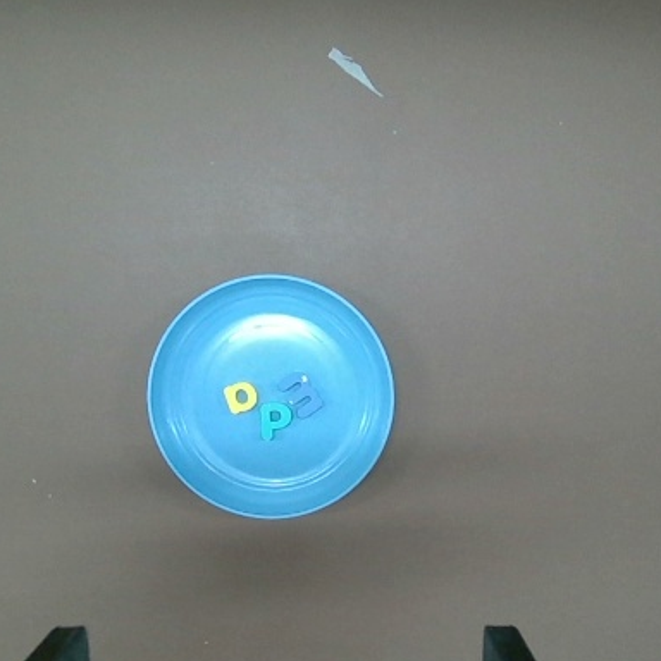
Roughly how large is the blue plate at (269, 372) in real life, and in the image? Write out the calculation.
Real span ≈ 19.7 cm
Edge pixels: (148, 397), (393, 397)
Span in the image = 393 - 148 = 245 px
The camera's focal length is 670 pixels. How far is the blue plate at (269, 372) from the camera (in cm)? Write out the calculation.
Distance = focal length * real span / span in the image = 670 * 19.7 / 245 = 53.9 cm
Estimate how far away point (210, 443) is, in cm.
55.4
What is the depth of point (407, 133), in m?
0.545
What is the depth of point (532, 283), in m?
0.560
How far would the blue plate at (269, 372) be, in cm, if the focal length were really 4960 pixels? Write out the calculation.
Distance = focal length * real span / span in the image = 4960 * 19.7 / 245 = 398.8 cm
